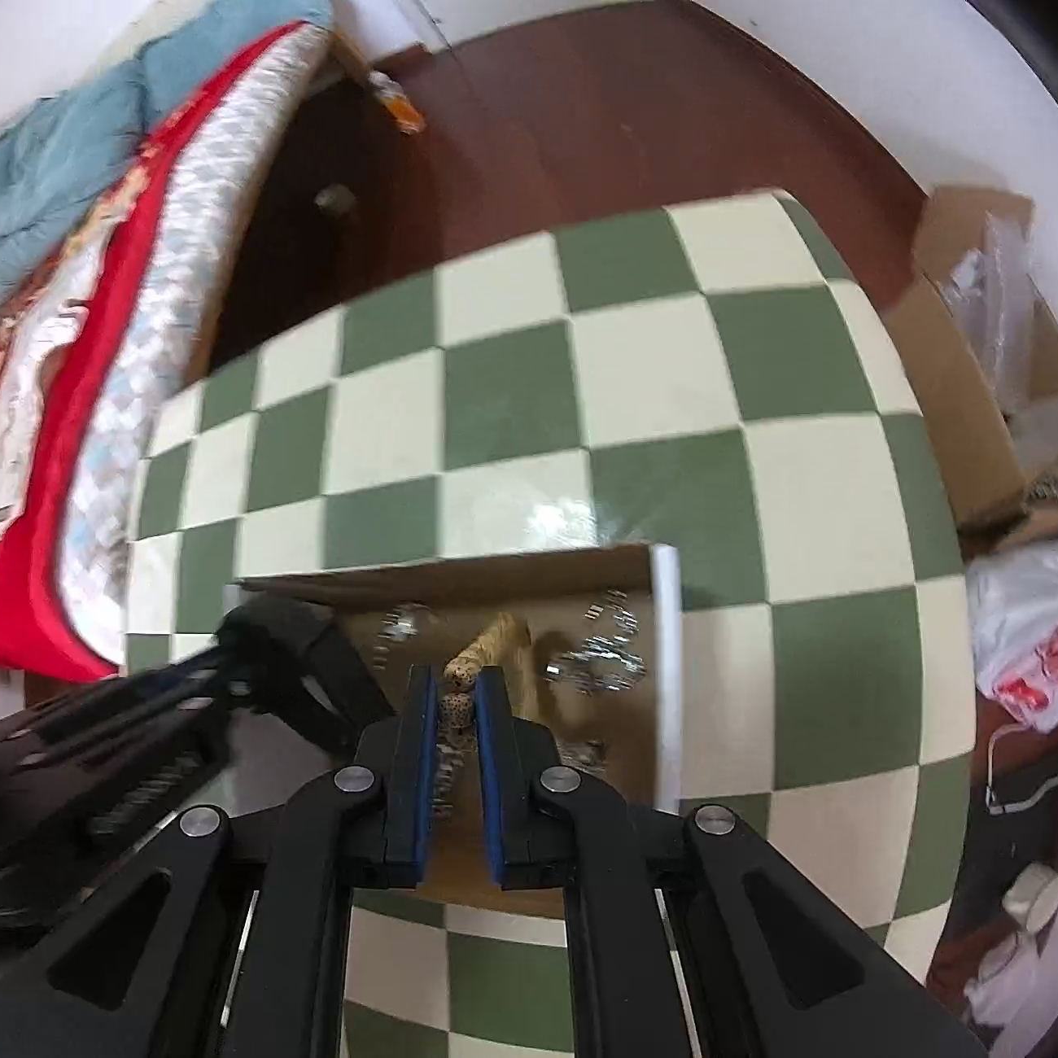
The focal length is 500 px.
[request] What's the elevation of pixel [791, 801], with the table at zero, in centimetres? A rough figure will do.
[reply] roughly 0 centimetres
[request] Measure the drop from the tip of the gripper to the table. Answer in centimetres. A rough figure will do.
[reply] roughly 10 centimetres
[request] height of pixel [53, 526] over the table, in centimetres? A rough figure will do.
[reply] roughly 5 centimetres
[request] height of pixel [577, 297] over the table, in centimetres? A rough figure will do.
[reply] roughly 0 centimetres
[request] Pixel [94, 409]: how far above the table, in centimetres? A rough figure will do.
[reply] roughly 3 centimetres
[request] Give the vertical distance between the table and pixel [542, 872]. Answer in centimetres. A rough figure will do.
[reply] roughly 15 centimetres
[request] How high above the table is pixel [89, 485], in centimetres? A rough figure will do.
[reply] roughly 2 centimetres
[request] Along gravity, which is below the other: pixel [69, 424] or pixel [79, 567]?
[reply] pixel [79, 567]
